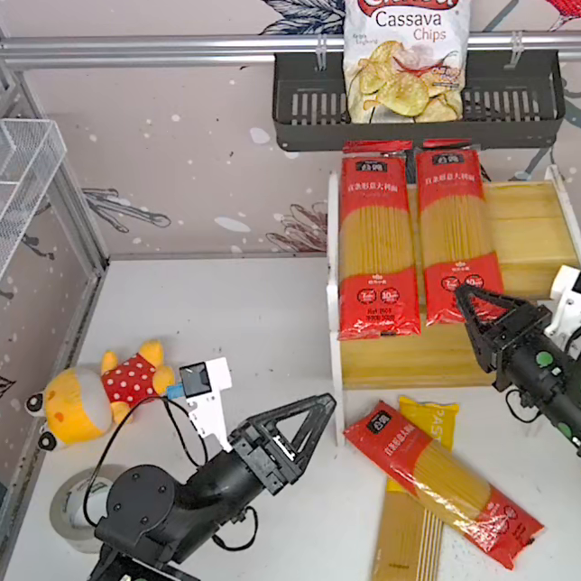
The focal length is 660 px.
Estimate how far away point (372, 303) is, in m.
0.690
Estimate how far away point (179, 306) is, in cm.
118.1
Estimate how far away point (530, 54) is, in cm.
91.9
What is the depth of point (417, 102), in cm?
88.5
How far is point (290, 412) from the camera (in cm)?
61.7
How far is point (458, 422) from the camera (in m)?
1.008
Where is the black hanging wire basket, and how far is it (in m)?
(516, 99), 0.958 m
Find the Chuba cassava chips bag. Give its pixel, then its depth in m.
(407, 3), 0.857 m
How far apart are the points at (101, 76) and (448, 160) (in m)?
0.557
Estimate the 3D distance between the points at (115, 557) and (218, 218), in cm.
74.8
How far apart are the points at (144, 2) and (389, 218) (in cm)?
48.6
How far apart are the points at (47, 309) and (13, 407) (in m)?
0.220
